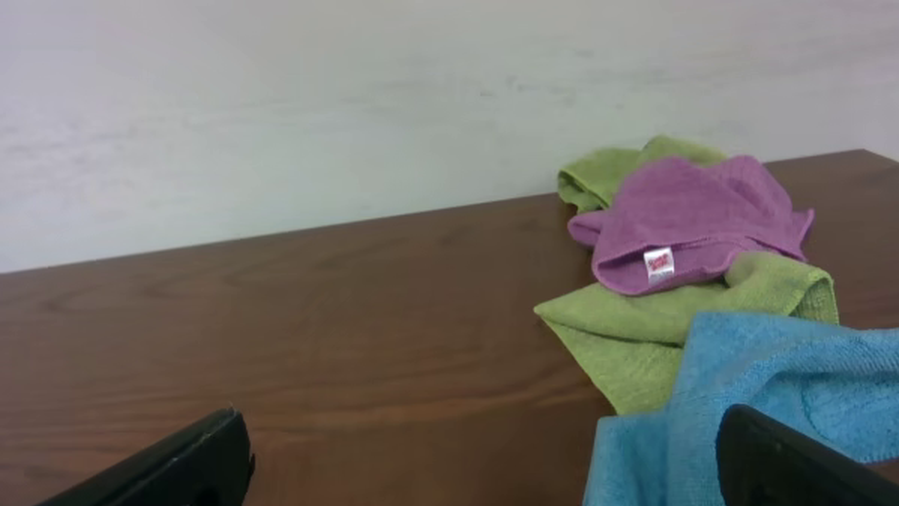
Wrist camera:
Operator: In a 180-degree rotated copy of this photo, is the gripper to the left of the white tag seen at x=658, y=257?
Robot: No.
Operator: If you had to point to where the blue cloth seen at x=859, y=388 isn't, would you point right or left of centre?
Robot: Left.
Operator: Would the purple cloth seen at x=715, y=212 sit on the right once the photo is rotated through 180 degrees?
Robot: No.
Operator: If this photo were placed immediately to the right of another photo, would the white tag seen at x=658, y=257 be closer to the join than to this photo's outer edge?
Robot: No.
